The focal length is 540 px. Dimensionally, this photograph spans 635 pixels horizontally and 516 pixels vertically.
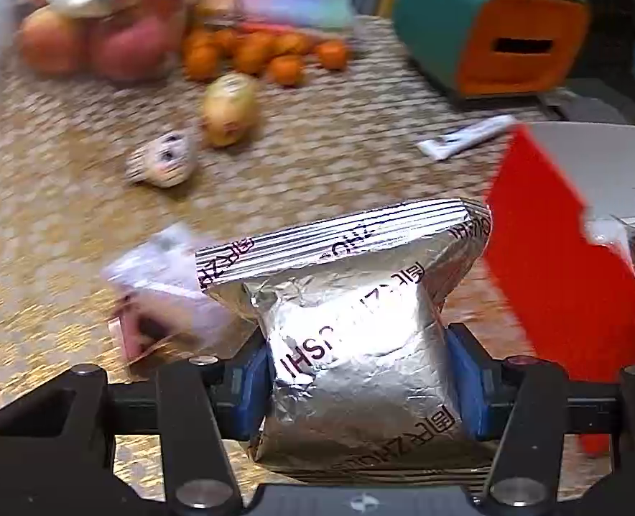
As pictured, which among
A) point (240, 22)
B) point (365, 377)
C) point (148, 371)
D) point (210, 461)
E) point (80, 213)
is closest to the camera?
point (210, 461)

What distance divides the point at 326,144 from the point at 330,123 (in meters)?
0.04

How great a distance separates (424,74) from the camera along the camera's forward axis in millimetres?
593

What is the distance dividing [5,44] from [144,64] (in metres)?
0.15

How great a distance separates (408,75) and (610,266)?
0.39 meters

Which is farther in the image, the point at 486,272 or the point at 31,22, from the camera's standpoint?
the point at 31,22

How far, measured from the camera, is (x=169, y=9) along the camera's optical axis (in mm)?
480

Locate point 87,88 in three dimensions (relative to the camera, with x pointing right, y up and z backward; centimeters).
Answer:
(-22.8, 15.9, -47.3)

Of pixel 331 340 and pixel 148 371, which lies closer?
pixel 331 340

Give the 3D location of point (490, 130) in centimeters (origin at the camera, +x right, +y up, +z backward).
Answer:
(17.2, 12.6, -50.7)

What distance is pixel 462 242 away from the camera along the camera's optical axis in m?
0.14

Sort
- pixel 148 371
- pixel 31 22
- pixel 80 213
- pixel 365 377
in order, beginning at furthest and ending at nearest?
pixel 31 22 > pixel 80 213 > pixel 148 371 > pixel 365 377

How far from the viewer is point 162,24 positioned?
0.47 m

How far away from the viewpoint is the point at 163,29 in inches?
18.45

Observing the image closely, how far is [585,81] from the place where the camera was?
2005 mm

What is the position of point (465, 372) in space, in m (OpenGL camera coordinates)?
(0.031, -0.025, -0.110)

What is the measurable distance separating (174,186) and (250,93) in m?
0.10

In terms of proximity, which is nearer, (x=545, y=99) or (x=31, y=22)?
(x=31, y=22)

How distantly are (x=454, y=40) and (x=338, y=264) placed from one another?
1.409ft

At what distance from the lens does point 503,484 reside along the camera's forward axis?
6.2 centimetres

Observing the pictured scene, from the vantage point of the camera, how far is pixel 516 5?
1.522 feet

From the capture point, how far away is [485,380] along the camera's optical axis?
100 mm

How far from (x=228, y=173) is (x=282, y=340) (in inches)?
12.29
